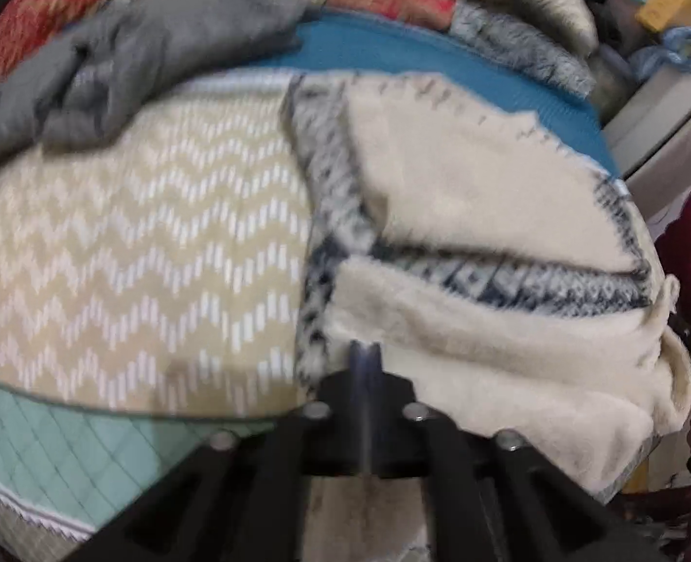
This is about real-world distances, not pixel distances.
[INFO] the spot at pixel x=322, y=403 / the spot at pixel x=403, y=41 distance: 56.2cm
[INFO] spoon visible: no
[INFO] the fleece at x=480, y=208 / the spot at pixel x=571, y=98 distance: 71.9cm
[INFO] depth at the spot at pixel x=207, y=374: 14.2cm
